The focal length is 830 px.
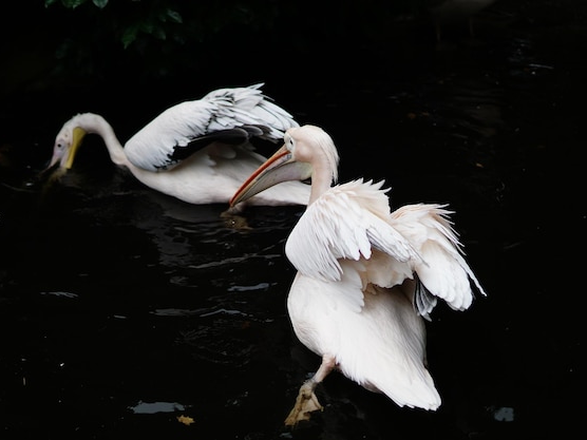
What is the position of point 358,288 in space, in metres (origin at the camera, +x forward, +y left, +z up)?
(3.10, -0.24, -0.26)

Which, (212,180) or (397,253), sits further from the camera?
(212,180)

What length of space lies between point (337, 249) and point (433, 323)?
725 millimetres

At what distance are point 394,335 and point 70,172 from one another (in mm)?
2874

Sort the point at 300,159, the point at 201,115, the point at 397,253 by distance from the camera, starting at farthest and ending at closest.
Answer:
the point at 201,115
the point at 300,159
the point at 397,253

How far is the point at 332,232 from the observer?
3.04 m

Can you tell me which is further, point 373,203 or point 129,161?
point 129,161

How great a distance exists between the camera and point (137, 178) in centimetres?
496

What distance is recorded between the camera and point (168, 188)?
4.74m

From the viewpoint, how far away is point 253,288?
378 centimetres

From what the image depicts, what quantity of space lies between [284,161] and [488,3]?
425 centimetres

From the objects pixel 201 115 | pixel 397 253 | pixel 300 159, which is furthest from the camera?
pixel 201 115

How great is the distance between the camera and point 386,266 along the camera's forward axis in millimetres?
3101

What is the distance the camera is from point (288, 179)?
3.97 metres

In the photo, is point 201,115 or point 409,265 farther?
point 201,115

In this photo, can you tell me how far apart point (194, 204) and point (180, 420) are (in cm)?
194

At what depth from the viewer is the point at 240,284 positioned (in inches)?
150

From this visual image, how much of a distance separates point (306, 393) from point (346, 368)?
7.1 inches

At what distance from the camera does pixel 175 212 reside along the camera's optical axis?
4638 mm

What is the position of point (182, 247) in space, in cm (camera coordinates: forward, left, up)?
(421, 57, -14)

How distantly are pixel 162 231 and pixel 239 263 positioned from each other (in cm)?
60

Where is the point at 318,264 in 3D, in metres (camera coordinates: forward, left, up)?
(3.14, -0.09, -0.17)

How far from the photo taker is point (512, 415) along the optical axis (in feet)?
9.62
